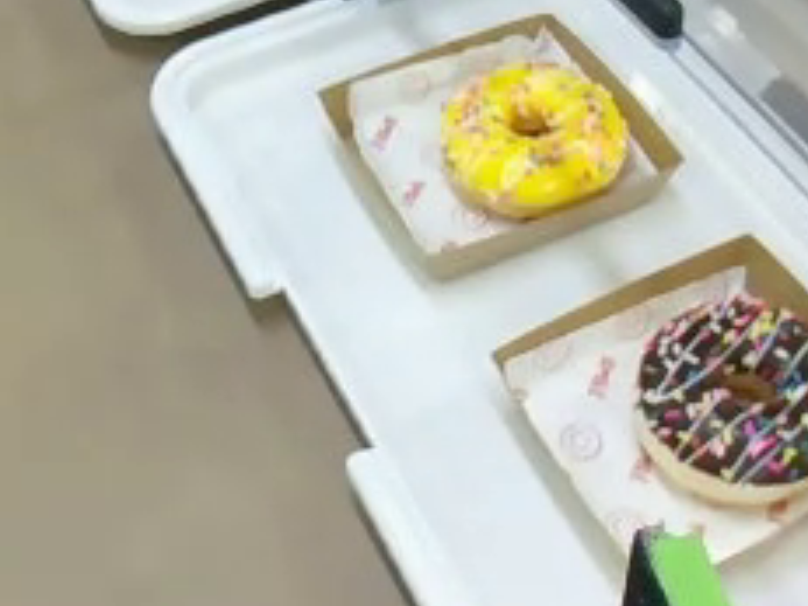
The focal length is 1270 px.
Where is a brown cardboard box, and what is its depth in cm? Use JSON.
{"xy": [624, 197], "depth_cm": 60.3}
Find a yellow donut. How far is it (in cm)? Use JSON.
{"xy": [533, 131], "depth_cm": 63.5}
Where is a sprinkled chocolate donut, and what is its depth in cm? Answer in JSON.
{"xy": [743, 383], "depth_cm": 51.1}
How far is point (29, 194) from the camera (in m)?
0.689
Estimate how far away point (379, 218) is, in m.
0.635
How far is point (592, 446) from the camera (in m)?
0.530
